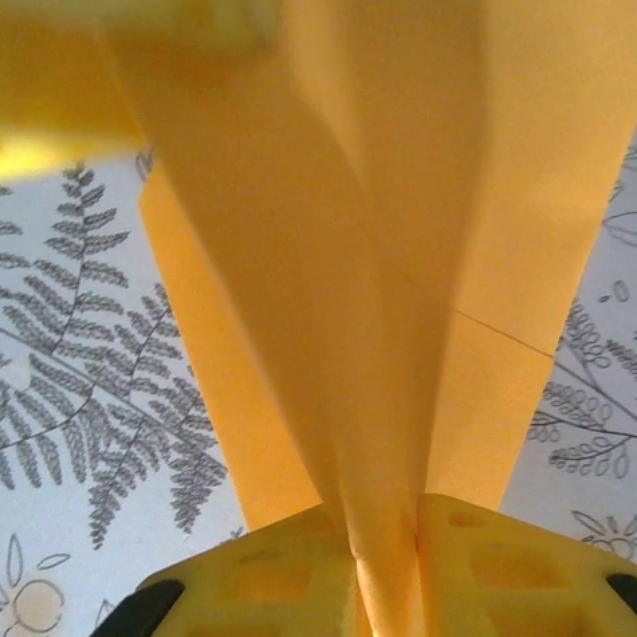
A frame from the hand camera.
How much up or down, in tool terms, separates the jaws' aim from the paper plane @ (409, 242)? I need it in millimetres.

39mm up

For this image, determine the depth of the paper plane @ (409, 242). I need it in millimetres.

114mm

